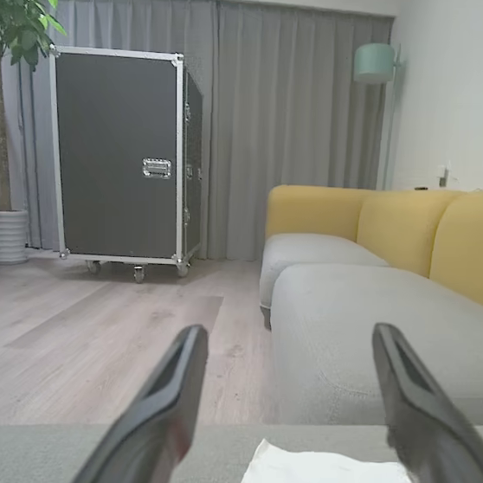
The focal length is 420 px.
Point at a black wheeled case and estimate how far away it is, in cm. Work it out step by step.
Position in the image: (123, 156)
Endpoints: (121, 262), (125, 50)
Apparent size = √((125 - 121)² + (262 - 50)²) = 212 px
Real size ≈ 117.4 cm
Depth = focal length × real size / apparent size = 420 × 117.4 / 212 = 232.6 cm
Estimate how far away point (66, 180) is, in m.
2.413
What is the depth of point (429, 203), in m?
1.772
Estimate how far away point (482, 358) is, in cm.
72.1
